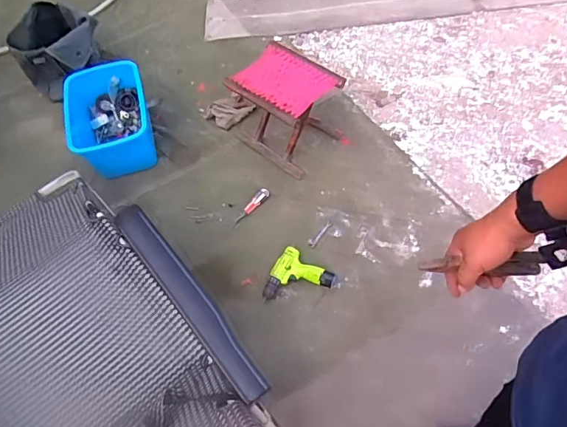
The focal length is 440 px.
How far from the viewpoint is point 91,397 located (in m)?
0.933

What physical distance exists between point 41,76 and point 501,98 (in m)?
1.748

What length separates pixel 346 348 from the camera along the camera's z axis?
1.239m

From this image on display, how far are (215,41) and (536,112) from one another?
4.124 feet

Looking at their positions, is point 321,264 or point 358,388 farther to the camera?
point 321,264

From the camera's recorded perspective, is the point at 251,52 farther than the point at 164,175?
Yes

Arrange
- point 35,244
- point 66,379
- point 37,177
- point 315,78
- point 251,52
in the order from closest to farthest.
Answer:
point 66,379, point 35,244, point 315,78, point 37,177, point 251,52

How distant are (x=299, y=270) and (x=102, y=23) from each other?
1416mm

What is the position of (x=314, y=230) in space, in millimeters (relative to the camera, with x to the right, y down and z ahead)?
(105, 56, 1486)

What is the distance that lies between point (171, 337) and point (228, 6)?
1612 mm

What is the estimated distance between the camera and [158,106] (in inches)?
68.23

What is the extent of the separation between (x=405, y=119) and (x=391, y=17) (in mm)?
559

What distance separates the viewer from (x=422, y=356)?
3.974ft

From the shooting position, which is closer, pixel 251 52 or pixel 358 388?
pixel 358 388

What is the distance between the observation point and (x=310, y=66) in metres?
1.399

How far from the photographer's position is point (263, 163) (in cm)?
155.9

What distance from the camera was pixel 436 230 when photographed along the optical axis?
135.8 cm

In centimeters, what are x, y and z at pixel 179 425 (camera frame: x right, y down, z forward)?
(-18.3, 37.3, 76.9)

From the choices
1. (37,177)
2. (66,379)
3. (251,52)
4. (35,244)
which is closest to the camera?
(66,379)

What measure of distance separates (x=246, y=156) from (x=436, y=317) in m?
0.819

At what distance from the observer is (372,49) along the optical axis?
1762 mm

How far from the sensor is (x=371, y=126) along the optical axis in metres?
1.603

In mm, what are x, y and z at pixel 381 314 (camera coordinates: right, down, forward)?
(284, 292, 1274)
